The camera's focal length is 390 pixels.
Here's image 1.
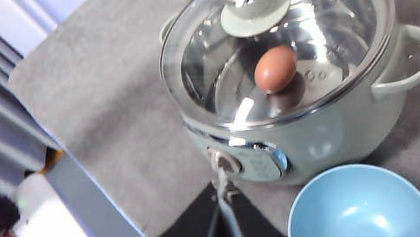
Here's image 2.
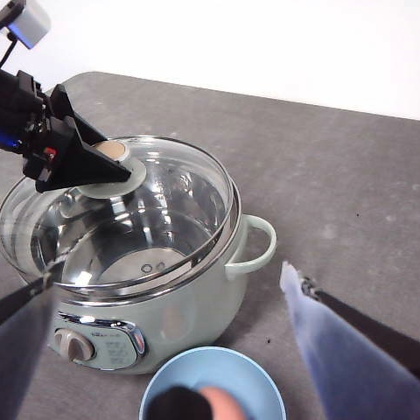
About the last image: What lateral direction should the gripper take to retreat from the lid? Right
